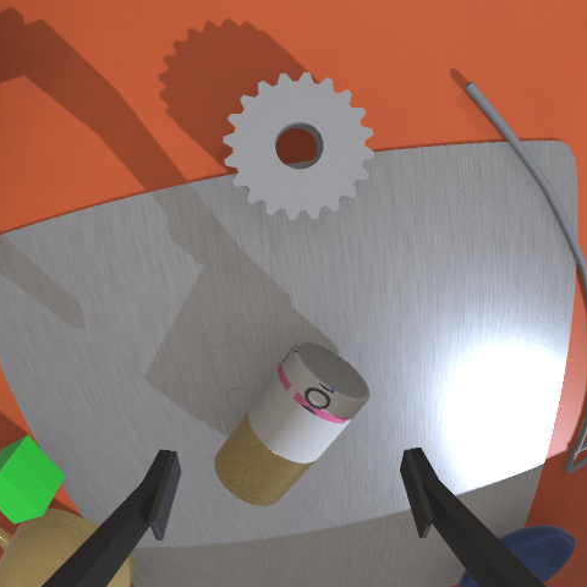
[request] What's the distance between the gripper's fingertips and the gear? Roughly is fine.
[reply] 11 centimetres.
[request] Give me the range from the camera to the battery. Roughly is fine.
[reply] 13 centimetres.
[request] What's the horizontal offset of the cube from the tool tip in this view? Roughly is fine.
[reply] Left 13 centimetres.
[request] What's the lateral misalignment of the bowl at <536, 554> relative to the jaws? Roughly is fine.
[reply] Right 18 centimetres.
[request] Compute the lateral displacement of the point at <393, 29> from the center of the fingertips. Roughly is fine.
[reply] Right 4 centimetres.
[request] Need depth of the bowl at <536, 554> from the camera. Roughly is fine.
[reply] 21 centimetres.
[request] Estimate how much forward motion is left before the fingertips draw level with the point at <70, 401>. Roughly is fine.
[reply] 4 centimetres.
